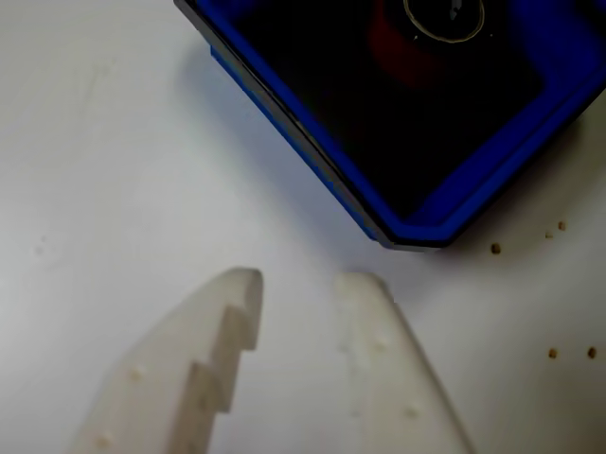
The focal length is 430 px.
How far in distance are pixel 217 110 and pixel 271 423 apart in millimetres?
179

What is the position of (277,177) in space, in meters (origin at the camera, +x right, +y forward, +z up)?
(-0.009, 0.235, 0.020)

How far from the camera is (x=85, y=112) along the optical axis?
24.4cm

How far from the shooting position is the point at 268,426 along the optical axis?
0.695ft

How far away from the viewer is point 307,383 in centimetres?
21.6

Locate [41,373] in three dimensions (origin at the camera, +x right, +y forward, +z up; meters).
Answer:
(-0.157, 0.215, -0.099)

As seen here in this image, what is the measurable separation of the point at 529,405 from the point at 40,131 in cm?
35.8

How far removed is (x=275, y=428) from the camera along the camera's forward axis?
8.32 inches

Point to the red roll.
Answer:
(398,48)

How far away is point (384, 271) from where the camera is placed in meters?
0.23

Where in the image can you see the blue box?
[312, 161]

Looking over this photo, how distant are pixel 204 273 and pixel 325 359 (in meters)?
0.08

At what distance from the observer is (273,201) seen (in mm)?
233

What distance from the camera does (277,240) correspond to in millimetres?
230

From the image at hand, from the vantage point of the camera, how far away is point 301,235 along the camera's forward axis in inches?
9.05

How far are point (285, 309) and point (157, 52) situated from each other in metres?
0.18
